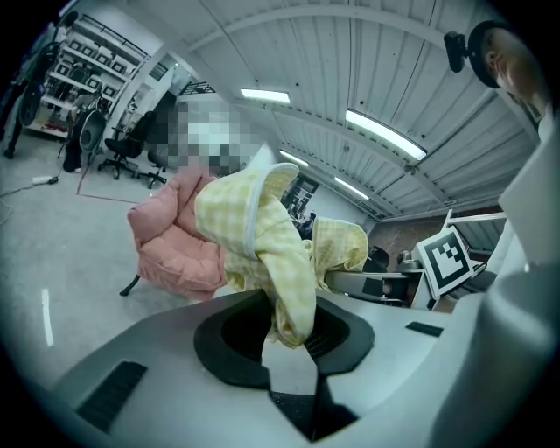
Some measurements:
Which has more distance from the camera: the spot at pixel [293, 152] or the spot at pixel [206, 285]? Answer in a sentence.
Of the spot at pixel [206, 285] and the spot at pixel [293, 152], the one with the larger depth is the spot at pixel [293, 152].
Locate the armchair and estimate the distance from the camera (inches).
[176, 250], 24 inches
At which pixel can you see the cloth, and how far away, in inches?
[271, 254], 3 inches
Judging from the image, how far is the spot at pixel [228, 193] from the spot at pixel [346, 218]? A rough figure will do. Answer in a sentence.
The spot at pixel [228, 193] and the spot at pixel [346, 218] sit about 218 inches from each other.
